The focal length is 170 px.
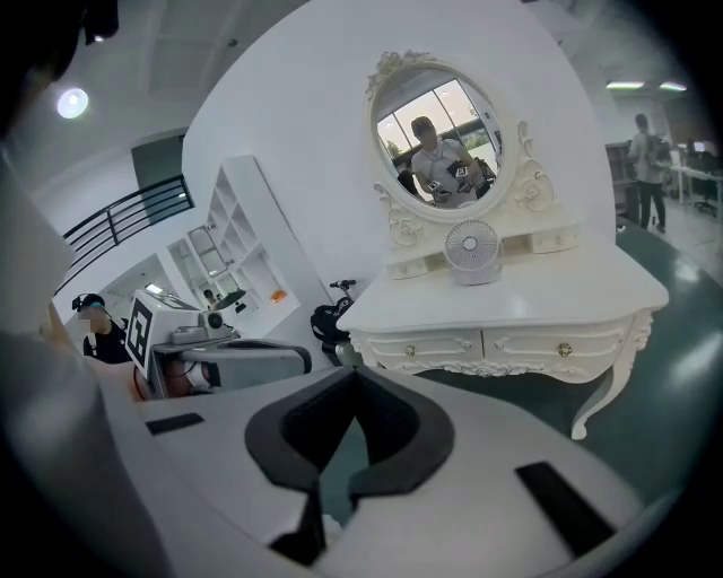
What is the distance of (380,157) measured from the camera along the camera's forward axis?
59.5 cm

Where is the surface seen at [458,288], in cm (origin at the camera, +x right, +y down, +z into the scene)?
(29.8, 0.7, 47.9)

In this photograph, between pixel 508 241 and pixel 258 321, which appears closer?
pixel 508 241

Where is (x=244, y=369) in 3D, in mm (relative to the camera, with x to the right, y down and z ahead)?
(-76, 55, 93)

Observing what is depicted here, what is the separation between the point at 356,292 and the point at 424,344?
2.304 ft

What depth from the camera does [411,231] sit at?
0.699 meters

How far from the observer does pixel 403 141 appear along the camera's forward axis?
0.538 m

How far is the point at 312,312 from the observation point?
1.223 m

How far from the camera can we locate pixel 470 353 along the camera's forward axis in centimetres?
40.9

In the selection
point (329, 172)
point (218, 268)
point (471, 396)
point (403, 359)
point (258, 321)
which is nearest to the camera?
point (471, 396)

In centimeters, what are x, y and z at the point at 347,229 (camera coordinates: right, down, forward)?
(-7.1, -31.0, 90.8)

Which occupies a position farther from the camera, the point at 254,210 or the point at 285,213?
the point at 285,213

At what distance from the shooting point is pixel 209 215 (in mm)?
1341

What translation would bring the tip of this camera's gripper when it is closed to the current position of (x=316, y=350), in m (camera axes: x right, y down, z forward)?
(-0.314, 0.424, 1.091)

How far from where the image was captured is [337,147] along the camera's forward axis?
2.230 feet

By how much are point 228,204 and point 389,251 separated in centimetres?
125.8

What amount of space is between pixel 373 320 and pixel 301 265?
83.6 centimetres

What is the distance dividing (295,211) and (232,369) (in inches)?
45.72

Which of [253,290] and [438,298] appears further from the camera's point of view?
[253,290]

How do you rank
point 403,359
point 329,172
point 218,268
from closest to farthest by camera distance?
point 403,359
point 329,172
point 218,268

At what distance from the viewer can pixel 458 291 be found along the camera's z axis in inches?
18.35

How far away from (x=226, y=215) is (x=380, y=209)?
148.4 cm

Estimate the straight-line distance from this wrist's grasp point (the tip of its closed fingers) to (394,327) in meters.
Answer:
0.388

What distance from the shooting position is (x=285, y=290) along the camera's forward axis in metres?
1.688

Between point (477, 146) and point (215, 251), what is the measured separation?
2269 mm

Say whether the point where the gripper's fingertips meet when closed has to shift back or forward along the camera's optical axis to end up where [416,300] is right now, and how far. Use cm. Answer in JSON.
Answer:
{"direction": "forward", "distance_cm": 43.3}

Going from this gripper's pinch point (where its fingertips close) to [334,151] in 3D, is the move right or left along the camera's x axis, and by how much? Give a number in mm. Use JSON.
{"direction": "left", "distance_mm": 116}
